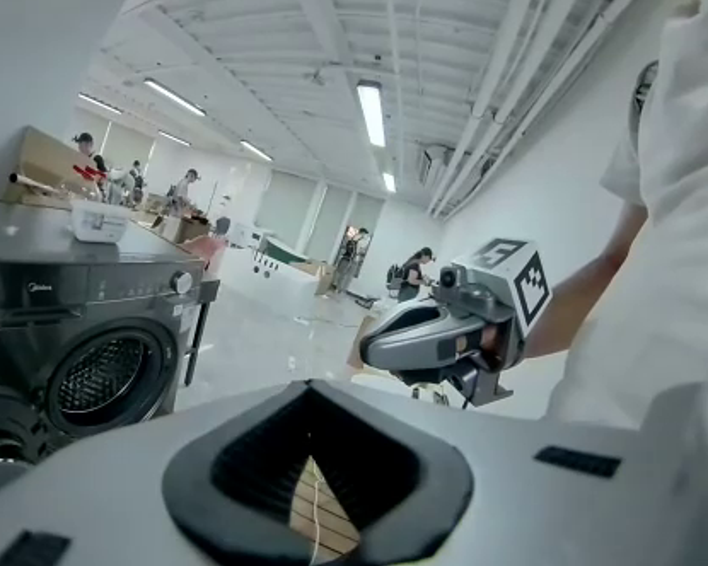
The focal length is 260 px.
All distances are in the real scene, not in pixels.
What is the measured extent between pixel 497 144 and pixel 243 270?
3.54m

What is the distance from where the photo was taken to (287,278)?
3.56 metres

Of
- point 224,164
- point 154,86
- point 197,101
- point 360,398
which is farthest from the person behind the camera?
point 224,164

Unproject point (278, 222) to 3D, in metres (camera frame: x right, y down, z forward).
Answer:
(-1.554, -1.266, 5.124)

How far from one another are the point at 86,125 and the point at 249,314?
5157 millimetres

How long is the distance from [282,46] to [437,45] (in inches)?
55.33

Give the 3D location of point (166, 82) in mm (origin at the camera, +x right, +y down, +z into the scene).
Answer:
(-2718, -3017, 2520)

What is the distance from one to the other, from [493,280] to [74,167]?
1478 mm

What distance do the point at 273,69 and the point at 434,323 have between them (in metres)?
3.15

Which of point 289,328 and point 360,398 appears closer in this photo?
point 360,398

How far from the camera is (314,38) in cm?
158.1

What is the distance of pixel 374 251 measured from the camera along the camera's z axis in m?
5.14

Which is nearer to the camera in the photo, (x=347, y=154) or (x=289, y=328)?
(x=289, y=328)

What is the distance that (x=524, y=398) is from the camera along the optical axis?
0.97 meters

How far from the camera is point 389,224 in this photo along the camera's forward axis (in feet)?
16.85

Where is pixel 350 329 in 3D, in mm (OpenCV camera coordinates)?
(-44, 723, 3991)

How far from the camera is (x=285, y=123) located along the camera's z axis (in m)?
3.61

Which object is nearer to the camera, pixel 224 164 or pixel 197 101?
pixel 197 101

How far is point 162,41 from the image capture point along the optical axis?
5.284ft

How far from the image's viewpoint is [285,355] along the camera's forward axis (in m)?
2.58

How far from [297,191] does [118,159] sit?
3.78 meters

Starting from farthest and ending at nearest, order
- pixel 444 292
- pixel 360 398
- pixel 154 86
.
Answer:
pixel 154 86 > pixel 444 292 > pixel 360 398

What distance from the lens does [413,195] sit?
507.4cm
